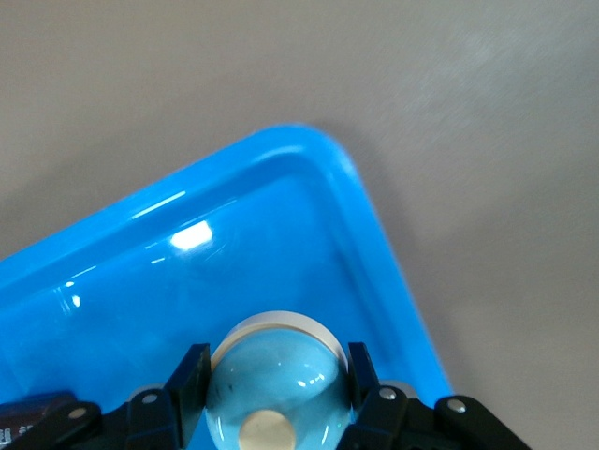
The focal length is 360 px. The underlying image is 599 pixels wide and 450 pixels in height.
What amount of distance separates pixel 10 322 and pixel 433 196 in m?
0.279

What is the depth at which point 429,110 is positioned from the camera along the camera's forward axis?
0.194m

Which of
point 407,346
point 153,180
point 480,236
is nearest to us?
point 407,346

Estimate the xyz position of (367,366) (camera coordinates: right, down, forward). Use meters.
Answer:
(0.024, 0.051, 0.133)

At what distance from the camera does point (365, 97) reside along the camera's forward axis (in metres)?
0.198

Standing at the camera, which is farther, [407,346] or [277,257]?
[277,257]

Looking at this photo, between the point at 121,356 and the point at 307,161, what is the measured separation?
173 mm

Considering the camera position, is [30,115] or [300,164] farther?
[30,115]

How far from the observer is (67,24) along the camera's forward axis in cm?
21.5

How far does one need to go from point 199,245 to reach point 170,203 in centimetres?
3.6

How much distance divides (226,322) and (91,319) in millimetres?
91

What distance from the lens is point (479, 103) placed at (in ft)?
0.626

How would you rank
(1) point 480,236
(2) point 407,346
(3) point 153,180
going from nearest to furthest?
1. (2) point 407,346
2. (1) point 480,236
3. (3) point 153,180

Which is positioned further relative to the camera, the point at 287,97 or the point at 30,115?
the point at 30,115

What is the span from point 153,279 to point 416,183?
0.166 metres

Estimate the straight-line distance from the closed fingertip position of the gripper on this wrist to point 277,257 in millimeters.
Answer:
63

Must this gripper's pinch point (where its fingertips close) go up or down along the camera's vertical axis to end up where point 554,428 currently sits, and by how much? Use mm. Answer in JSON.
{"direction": "down", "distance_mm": 56}

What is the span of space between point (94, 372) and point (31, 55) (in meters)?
0.202

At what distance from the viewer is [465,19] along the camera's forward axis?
0.613 ft

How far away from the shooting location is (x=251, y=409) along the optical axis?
0.120m

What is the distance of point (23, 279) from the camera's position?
20.3 centimetres

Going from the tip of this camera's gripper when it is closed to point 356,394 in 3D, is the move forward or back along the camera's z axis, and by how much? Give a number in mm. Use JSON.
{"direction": "back", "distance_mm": 38}

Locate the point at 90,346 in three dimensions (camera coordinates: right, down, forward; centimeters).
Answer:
(-13.7, 7.8, 23.3)

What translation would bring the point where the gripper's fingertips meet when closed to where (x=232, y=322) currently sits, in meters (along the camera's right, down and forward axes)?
(-0.031, -0.002, 0.055)

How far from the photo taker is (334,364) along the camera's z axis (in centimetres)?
13.1

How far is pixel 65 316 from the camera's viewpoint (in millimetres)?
233

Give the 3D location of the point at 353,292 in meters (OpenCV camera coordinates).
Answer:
(0.029, 0.037, 0.206)
